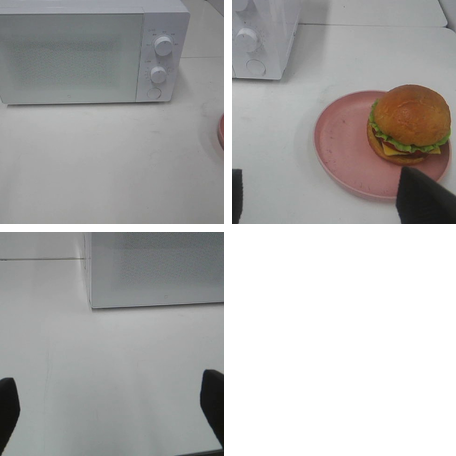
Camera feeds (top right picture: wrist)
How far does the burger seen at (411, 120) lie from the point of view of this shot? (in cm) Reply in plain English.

The burger seen at (411, 120) is at a depth of 35.2 cm.

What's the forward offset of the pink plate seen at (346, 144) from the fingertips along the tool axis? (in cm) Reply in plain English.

Measured along the approach axis, the fingertips are short of the pink plate seen at (346, 144) by 29.2 cm.

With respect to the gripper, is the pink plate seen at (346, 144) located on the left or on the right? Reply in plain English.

The pink plate seen at (346, 144) lies to the gripper's right.

